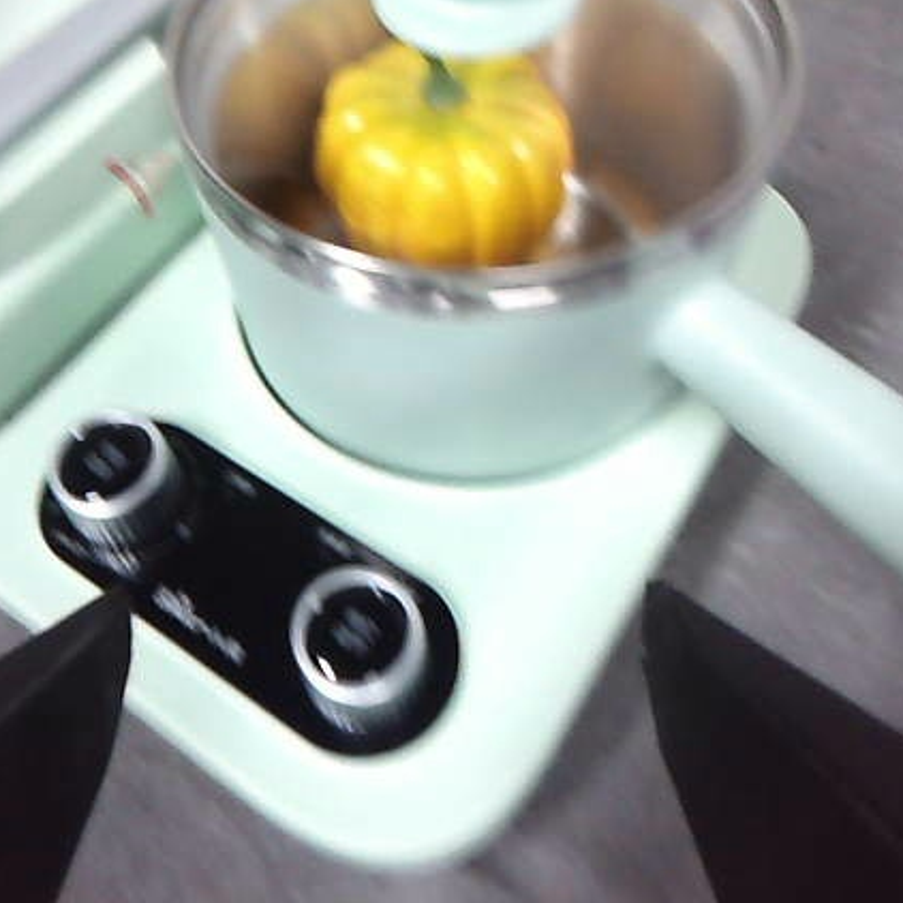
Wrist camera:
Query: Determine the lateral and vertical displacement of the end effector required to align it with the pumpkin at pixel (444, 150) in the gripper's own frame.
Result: 17mm right; 34mm up
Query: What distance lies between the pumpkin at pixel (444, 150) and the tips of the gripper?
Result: About 189mm
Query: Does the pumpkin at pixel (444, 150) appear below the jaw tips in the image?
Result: No
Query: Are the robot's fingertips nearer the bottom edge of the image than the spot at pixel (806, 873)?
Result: No
